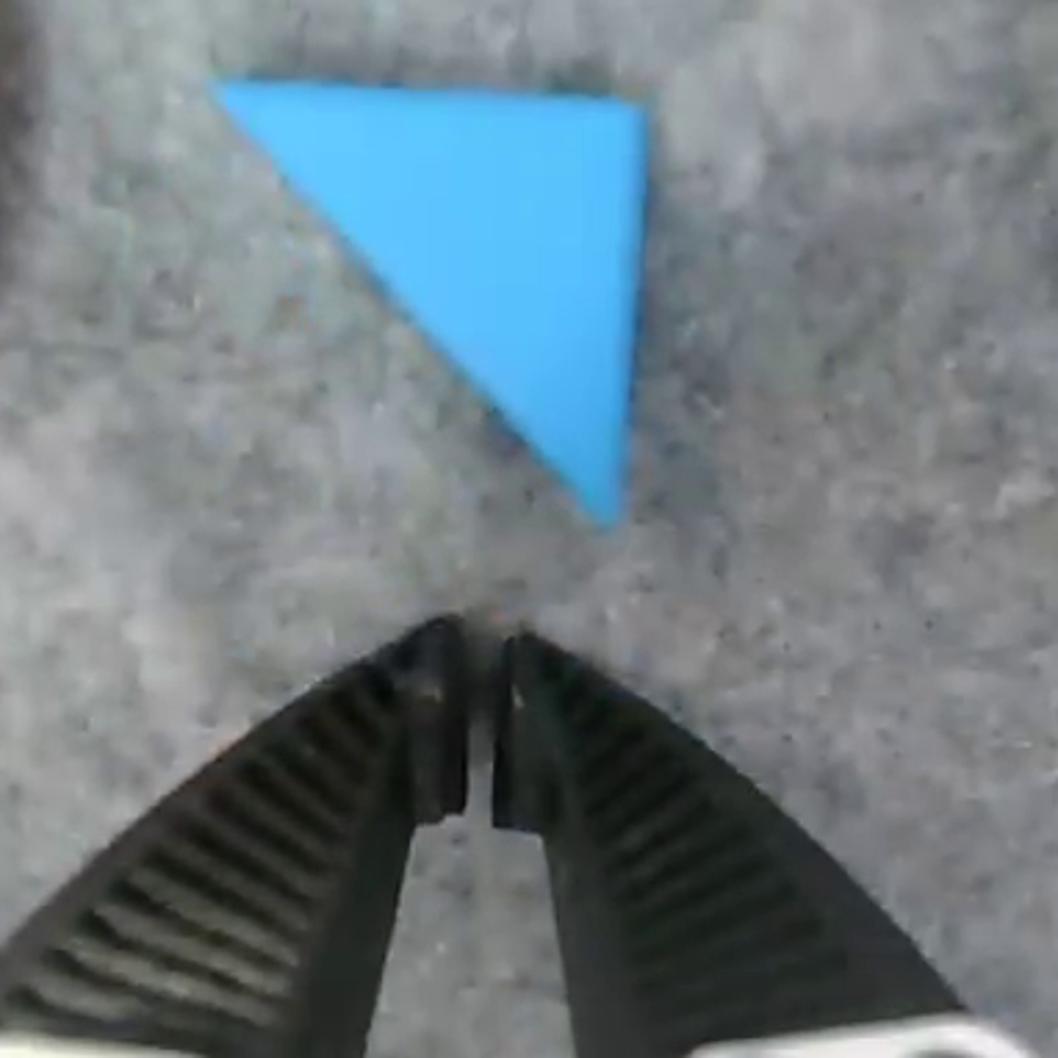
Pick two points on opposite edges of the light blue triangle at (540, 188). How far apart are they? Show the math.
Real size ≈ 2.4 cm
Opposite edges: (407, 310), (634, 103)
Apparent size = √((634 − 407)² + (310 − 103)²) = 307 px
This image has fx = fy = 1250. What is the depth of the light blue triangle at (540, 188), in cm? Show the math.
Depth = focal length × real size ÷ apparent size = 1250 × 2.4 ÷ 307 = 9.8 cm
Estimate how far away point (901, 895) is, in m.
0.13
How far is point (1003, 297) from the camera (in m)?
0.11
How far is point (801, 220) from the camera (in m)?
0.11
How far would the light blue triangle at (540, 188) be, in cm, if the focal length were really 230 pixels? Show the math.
Depth = focal length × real size ÷ apparent size = 230 × 2.4 ÷ 307 = 1.8 cm
